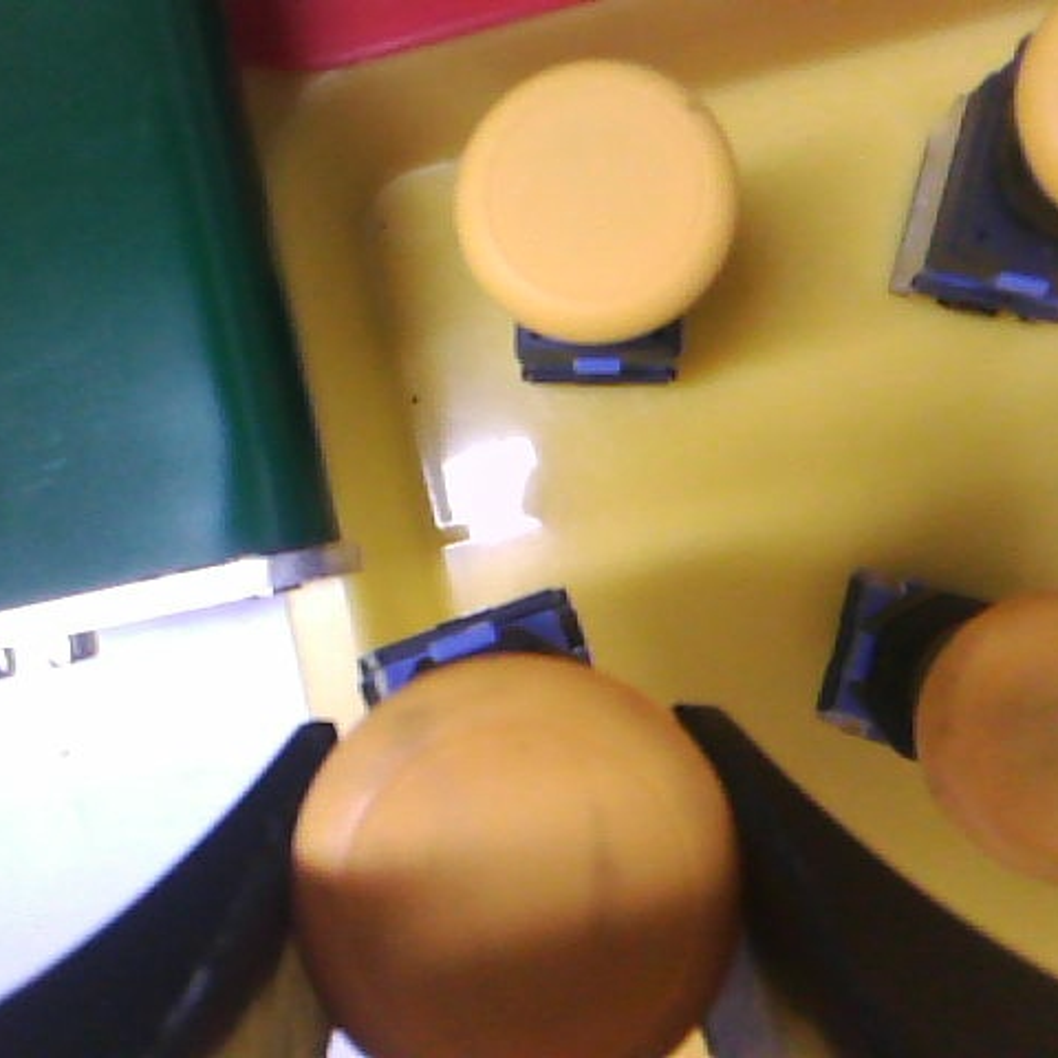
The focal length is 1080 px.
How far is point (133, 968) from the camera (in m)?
0.07
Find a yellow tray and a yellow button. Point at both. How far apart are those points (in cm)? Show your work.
Yellow tray: at (843, 428), depth ≈ 21.5 cm
Yellow button: at (598, 186), depth ≈ 14.4 cm
Difference across the image ≈ 6.1 cm
Depth difference = 21.5 − 14.4 = 7.1 cm
Total distance = √(difference across the image² + depth difference²) = √(6.1² + 7.1²) = 9.4 cm
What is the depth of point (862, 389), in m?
0.21
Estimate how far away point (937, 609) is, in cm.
17.6
